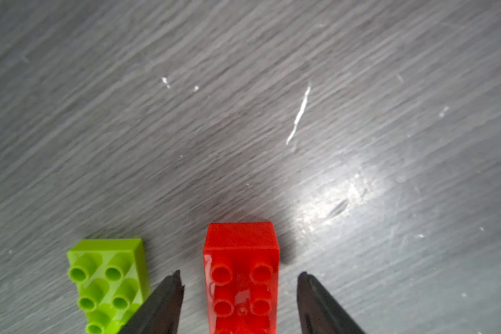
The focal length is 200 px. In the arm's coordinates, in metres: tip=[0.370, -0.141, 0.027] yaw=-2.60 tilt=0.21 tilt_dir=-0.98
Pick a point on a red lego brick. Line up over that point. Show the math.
Red lego brick: pixel (241, 246)
Spot straight below the gripper: (236, 287)
Error right in the picture ≈ 0.002 m
Error up in the picture ≈ 0.025 m
Picture right, in the arm's axes = (cos(yaw), sin(yaw)) = (cos(-2.60), sin(-2.60)) = (-0.857, -0.516)
Picture up, in the arm's axes = (-sin(yaw), cos(yaw)) = (0.516, -0.857)
Move = error right × picture right + error up × picture up = 0.002 × (-0.857, -0.516) + 0.025 × (0.516, -0.857) = (0.011, -0.022) m
Target = tip + move = (0.370, -0.141) + (0.011, -0.022) = (0.381, -0.163) m
Length of the move = √(0.011² + (-0.022)²) = 0.025 m
Already lined up (within 0.02 m)? 0.025 ≥ 0.02, so no
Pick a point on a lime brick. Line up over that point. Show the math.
Lime brick: pixel (107, 271)
Spot straight below the gripper: (236, 287)
Error right in the picture ≈ -0.058 m
Error up in the picture ≈ 0.010 m
Picture right, in the arm's axes = (cos(yaw), sin(yaw)) = (cos(-2.60), sin(-2.60)) = (-0.857, -0.516)
Picture up, in the arm's axes = (-sin(yaw), cos(yaw)) = (0.516, -0.857)
Move = error right × picture right + error up × picture up = -0.058 × (-0.857, -0.516) + 0.010 × (0.516, -0.857) = (0.055, 0.021) m
Target = tip + move = (0.370, -0.141) + (0.055, 0.021) = (0.425, -0.120) m
Length of the move = √(0.055² + 0.021²) = 0.059 m
Already lined up (within 0.02 m)? 0.059 ≥ 0.02, so no
